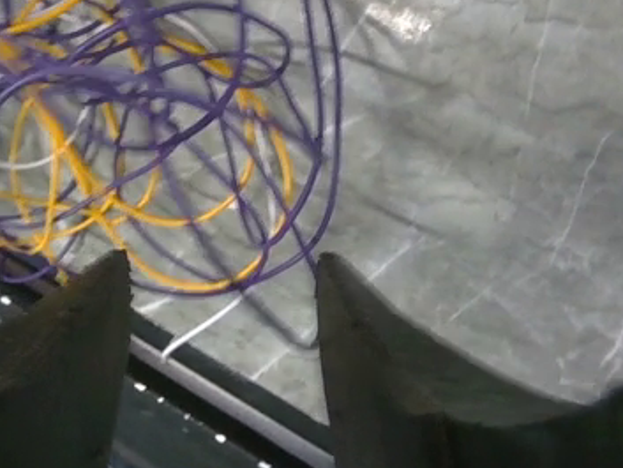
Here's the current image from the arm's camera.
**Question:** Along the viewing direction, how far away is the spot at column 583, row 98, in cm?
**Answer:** 16.7

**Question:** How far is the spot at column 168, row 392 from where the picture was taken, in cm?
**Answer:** 29.3

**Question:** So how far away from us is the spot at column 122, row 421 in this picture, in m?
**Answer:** 0.312

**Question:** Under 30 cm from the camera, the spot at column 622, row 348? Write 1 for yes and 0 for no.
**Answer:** 1

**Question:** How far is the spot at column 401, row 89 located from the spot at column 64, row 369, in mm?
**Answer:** 122

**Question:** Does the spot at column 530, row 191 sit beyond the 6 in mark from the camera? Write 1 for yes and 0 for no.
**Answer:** 1

